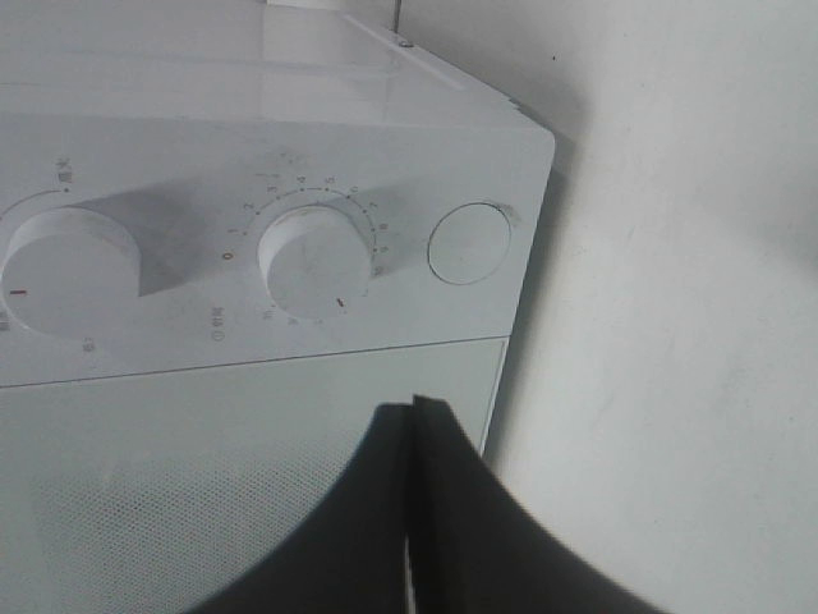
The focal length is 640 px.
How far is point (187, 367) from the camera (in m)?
0.237
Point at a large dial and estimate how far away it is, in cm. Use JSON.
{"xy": [313, 252], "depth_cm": 21.1}
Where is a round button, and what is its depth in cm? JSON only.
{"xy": [469, 242], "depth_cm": 25.0}
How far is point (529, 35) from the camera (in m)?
0.291
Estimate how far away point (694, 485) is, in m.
0.210
